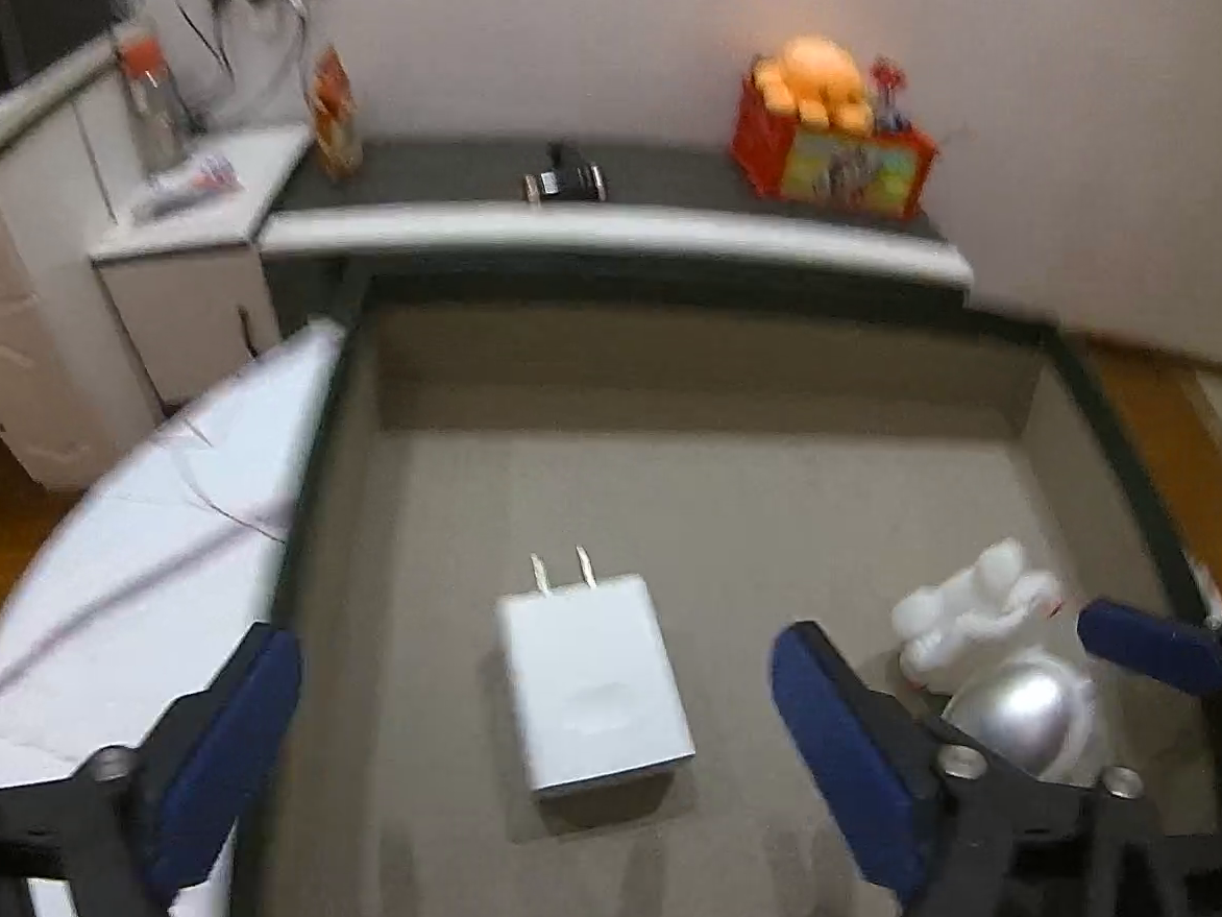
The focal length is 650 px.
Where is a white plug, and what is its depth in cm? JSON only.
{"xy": [600, 713], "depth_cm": 13.8}
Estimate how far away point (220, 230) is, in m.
0.825
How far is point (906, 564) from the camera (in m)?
0.188
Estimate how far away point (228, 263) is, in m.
0.857
